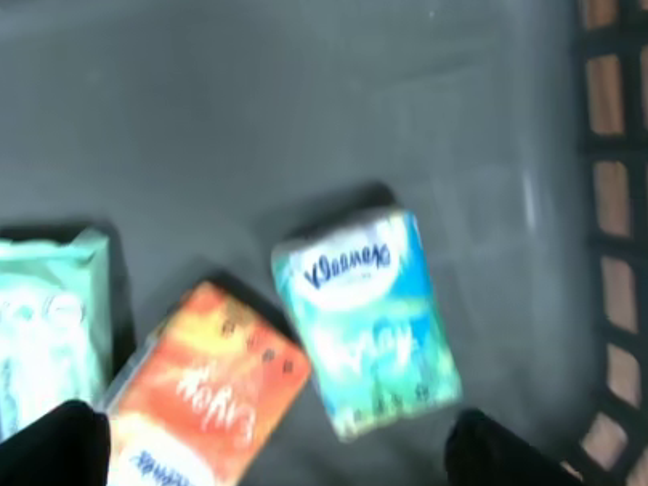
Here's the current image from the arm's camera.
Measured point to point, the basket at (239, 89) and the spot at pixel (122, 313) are 9.8cm apart.
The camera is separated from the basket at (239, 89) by 19.1cm.
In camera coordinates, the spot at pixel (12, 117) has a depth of 18.2cm.
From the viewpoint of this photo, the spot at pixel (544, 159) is 20.8cm away.
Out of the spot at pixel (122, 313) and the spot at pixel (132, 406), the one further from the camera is the spot at pixel (122, 313).
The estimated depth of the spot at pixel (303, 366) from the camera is 18.7cm.
